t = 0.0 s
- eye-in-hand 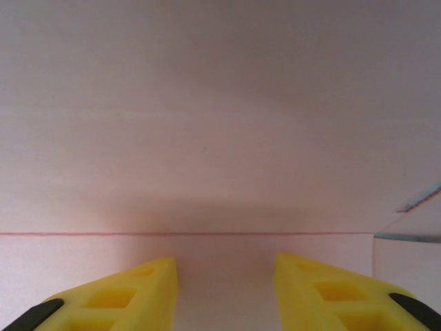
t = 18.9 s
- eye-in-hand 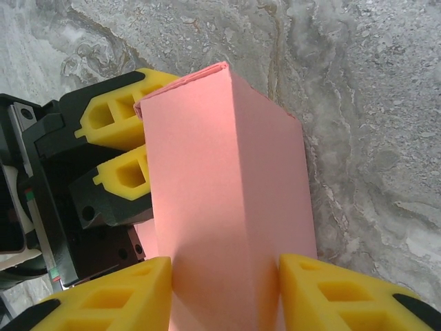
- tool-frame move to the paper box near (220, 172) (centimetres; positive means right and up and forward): (-0.1, 3.4, 0.6)
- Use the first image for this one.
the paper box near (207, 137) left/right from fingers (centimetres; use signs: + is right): -0.4
